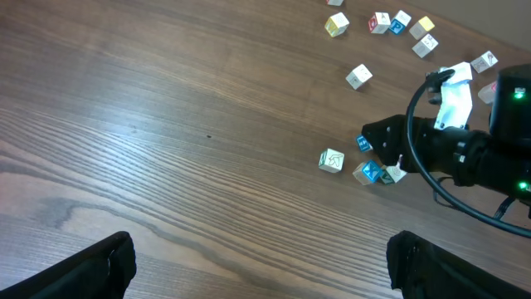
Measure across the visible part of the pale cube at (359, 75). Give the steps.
Physical size ≈ 3.9 cm
Edges: (350, 83), (367, 69)
Size in pixels = √((367 − 350)² + (83 − 69)²) = 22 px
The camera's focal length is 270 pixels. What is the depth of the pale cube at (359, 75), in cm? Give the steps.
Depth = focal length × physical size / size in pixels = 270 × 3.9 / 22 = 47.9 cm
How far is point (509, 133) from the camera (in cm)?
24.1
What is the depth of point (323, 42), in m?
0.538
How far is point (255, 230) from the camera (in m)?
0.417
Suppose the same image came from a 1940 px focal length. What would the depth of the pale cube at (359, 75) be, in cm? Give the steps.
Depth = focal length × physical size / size in pixels = 1940 × 3.9 / 22 = 343.9 cm
